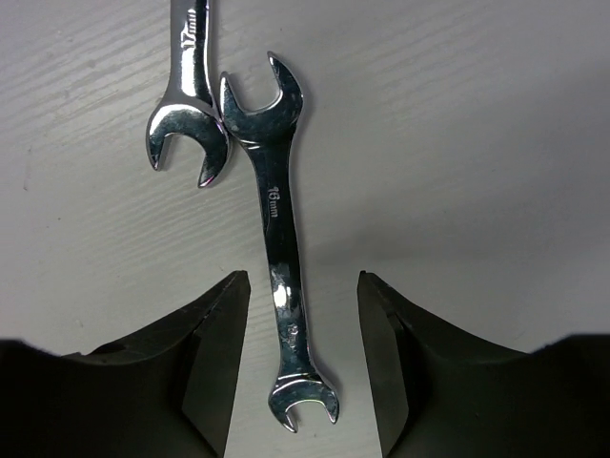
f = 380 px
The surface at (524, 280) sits 6.1 in from the camera.
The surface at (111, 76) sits 5.7 in from the camera.
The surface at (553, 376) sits 1.4 in from the camera.
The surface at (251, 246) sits 6.4 in from the camera.
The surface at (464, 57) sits 5.2 in from the camera.
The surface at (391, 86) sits 5.4 in from the camera.
